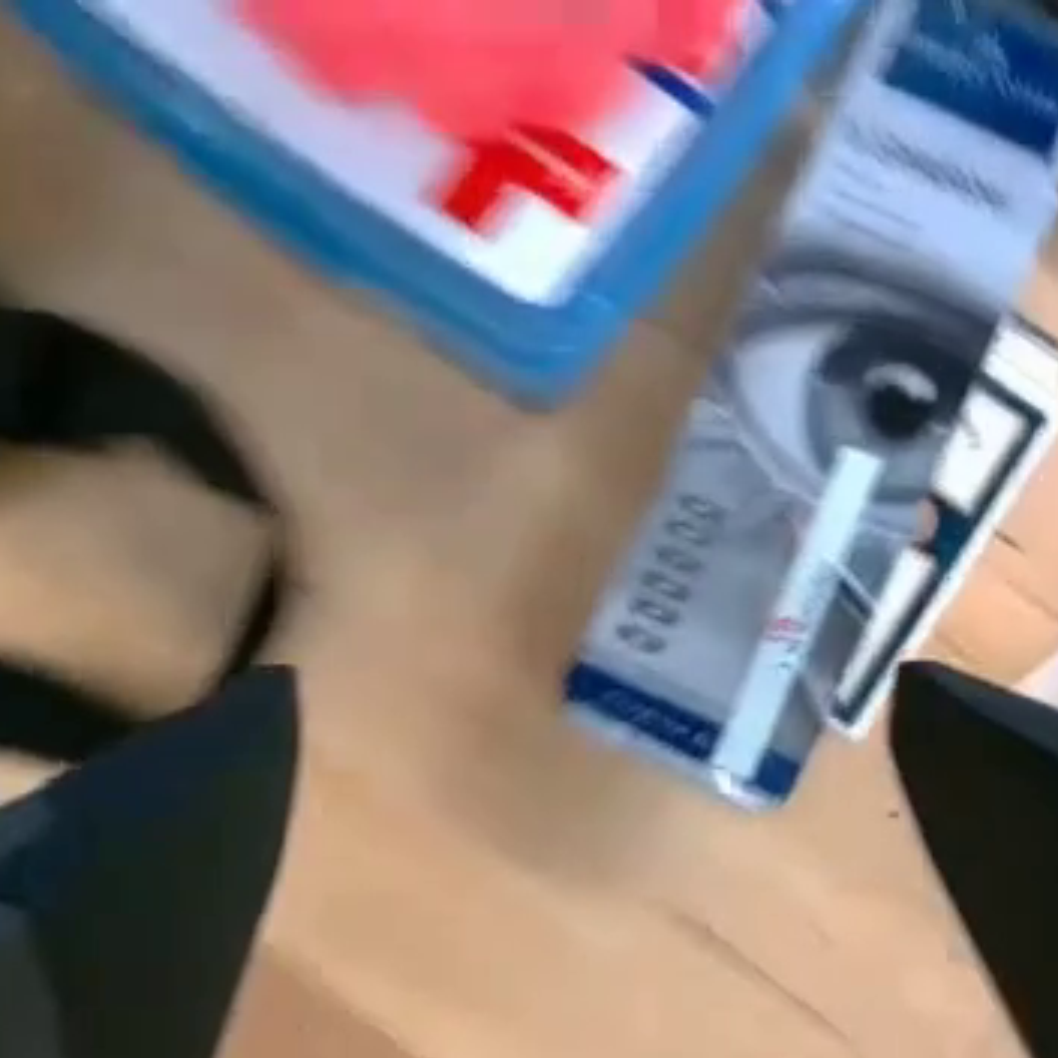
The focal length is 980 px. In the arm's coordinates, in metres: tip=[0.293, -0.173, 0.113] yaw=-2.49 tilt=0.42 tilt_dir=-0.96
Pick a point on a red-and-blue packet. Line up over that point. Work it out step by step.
Red-and-blue packet: pixel (515, 136)
Where the gripper would land: (552, 655)
Offset right in the picture ~ -0.010 m
Offset up in the picture ~ 0.098 m
Picture right, in the arm's axes = (cos(yaw), sin(yaw)) = (cos(-2.49), sin(-2.49)) = (-0.795, -0.606)
Picture up, in the arm's axes = (-sin(yaw), cos(yaw)) = (0.606, -0.795)
Move = offset right * picture right + offset up * picture up = -0.010 * (-0.795, -0.606) + 0.098 * (0.606, -0.795) = (0.067, -0.072) m
Goal = tip + move = (0.293, -0.173) + (0.067, -0.072) = (0.360, -0.245) m
Distance to move = sqrt(0.067**2 + (-0.072)**2) = 0.098 m
Lined up to begin with (within 0.02 m)? 0.098 >= 0.02, so no
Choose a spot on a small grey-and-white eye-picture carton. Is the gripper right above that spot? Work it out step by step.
Small grey-and-white eye-picture carton: pixel (764, 398)
Where the gripper would land: (552, 655)
Offset right in the picture ~ 0.042 m
Offset up in the picture ~ 0.053 m
Picture right, in the arm's axes = (cos(yaw), sin(yaw)) = (cos(-2.49), sin(-2.49)) = (-0.795, -0.606)
Picture up, in the arm's axes = (-sin(yaw), cos(yaw)) = (0.606, -0.795)
Move = offset right * picture right + offset up * picture up = 0.042 * (-0.795, -0.606) + 0.053 * (0.606, -0.795) = (-0.001, -0.068) m
Goal = tip + move = (0.293, -0.173) + (-0.001, -0.068) = (0.292, -0.241) m
Distance to move = sqrt((-0.001)**2 + (-0.068)**2) = 0.068 m
Lined up (within 0.02 m)? 0.068 >= 0.02, so no
